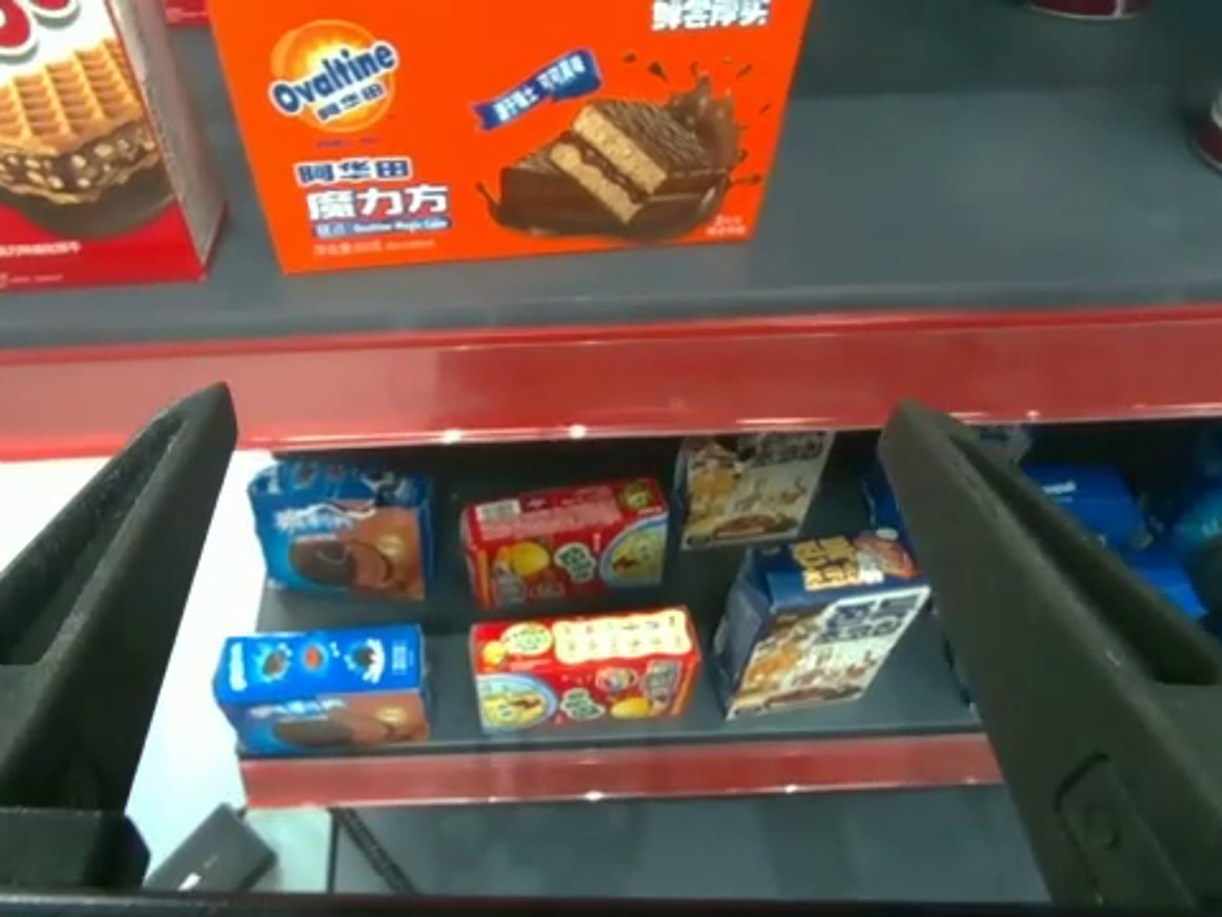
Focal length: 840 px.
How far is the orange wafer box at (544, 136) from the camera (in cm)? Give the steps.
Actual span ≈ 17.3 cm
Opposite edges: (243, 136), (777, 136)
Span in the image = 777 - 243 = 534 px
Depth = focal length * actual span / span in the image = 840 * 17.3 / 534 = 27.2 cm
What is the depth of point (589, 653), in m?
0.599
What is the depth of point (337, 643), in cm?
61.9
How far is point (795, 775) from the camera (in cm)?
64.0
